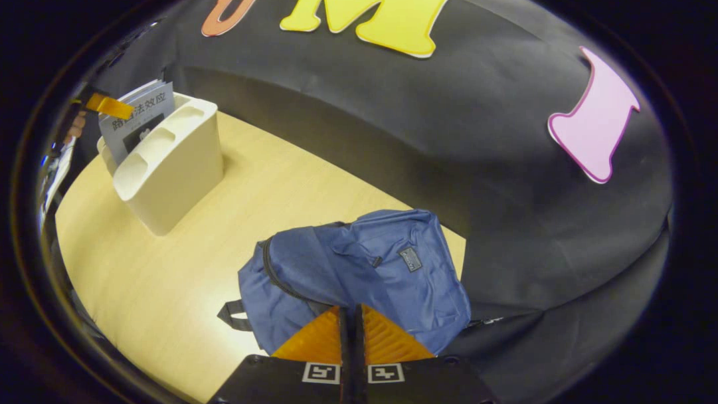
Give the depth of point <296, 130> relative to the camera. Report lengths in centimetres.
47.1 cm.
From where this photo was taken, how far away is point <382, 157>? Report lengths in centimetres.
41.9 cm.
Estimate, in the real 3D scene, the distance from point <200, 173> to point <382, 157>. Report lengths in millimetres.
341 mm.
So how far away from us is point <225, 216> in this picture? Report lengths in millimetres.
340 mm.
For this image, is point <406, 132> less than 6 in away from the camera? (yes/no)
No.
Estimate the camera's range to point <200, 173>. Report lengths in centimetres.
30.5 cm.
